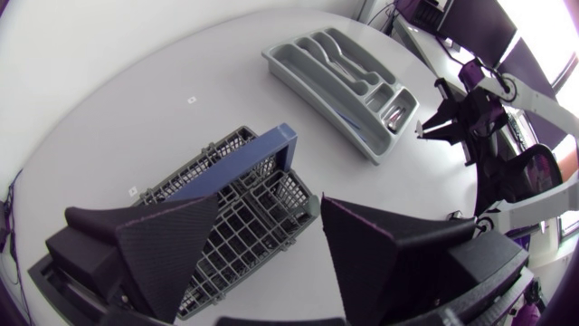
<question>Determine whether the surface at (194, 290) is positioned farther from the camera than the surface at (289, 60).</question>
<answer>No</answer>
<question>camera to the surface at (302, 12) distance pls
Answer in metres. A rough figure will do.</question>
<answer>Approximately 0.68 meters</answer>
<question>From the camera's viewpoint, is the surface at (223, 220) closer in than the surface at (287, 48)?</question>
<answer>Yes</answer>
<question>How far does the surface at (176, 7) lie from the point of view of this shot (metres)? A rough figure will do.</question>
<answer>Approximately 0.44 meters</answer>
<question>i need the depth for the surface at (204, 294)
Answer in metres. A rough figure will do.</question>
<answer>Approximately 0.17 meters</answer>
